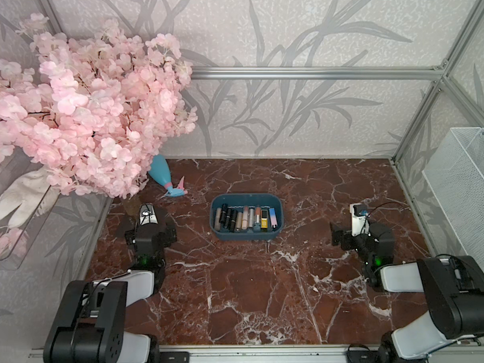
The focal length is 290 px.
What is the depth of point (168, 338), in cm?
79.9
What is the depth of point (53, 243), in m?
0.872
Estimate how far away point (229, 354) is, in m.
0.782
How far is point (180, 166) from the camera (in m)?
1.212
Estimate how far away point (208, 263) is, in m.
0.939
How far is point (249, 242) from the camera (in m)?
0.988
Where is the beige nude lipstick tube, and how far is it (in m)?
(217, 226), 1.006 m
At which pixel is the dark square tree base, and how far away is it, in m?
(129, 229), 0.854 m
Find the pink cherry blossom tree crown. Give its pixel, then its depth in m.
(106, 131), 0.648 m
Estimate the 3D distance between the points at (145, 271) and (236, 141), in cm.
70.1
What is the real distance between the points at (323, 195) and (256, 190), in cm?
25.6
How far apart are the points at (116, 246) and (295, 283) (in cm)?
59.7
